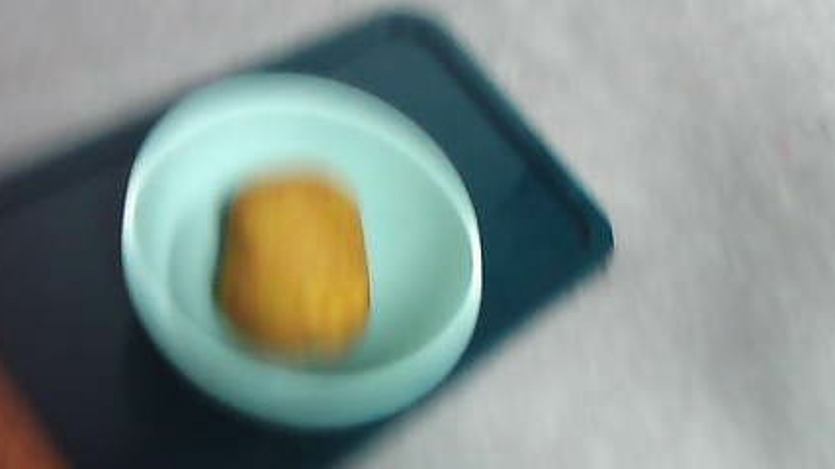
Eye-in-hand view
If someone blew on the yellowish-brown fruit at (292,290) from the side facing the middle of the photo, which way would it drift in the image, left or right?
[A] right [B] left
[B]
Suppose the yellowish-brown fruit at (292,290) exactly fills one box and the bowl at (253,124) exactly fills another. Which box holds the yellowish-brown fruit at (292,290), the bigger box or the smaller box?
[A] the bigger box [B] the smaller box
[B]
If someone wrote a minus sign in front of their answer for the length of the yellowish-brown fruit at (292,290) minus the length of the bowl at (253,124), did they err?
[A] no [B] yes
[A]
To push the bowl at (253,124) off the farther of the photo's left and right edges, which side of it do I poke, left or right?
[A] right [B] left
[B]
